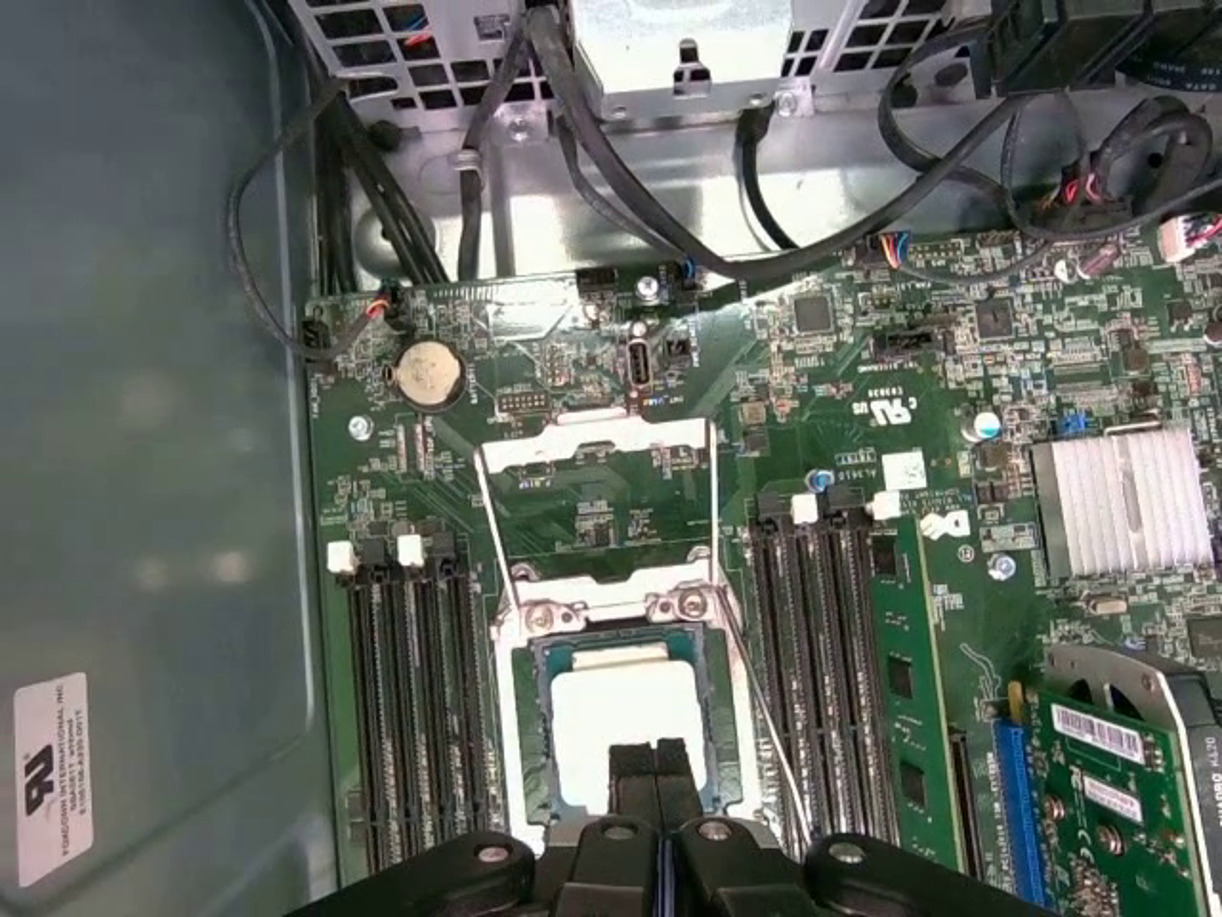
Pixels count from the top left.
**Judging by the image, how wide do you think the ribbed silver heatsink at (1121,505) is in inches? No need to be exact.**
2 in

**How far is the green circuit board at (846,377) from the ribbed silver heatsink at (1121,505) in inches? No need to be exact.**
4 in

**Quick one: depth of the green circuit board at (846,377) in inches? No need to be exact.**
9 in

